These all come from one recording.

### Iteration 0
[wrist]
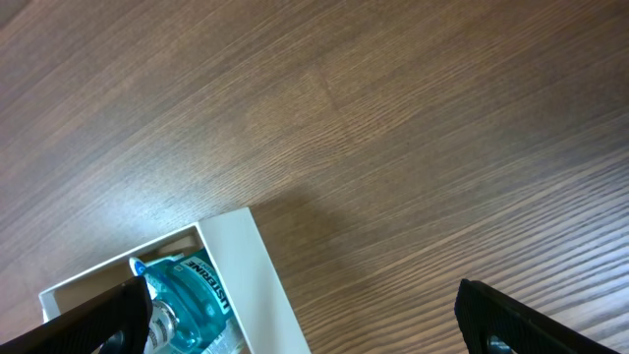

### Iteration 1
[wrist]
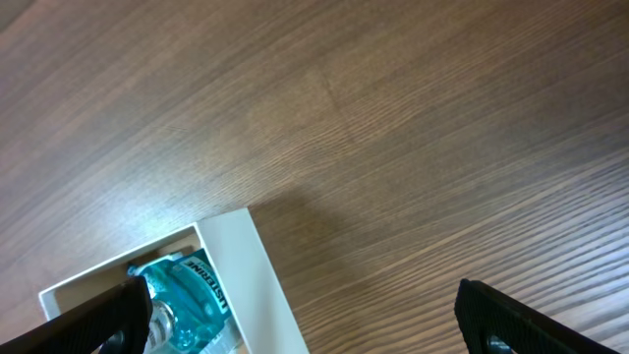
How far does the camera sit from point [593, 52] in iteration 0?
28.4 cm.
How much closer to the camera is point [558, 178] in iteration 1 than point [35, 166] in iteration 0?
13.1 cm.
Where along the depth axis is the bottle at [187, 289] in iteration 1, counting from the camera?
24.0 cm.
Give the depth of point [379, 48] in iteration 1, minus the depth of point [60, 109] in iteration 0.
-8.8 cm.
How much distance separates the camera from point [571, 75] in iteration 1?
28.7 cm.
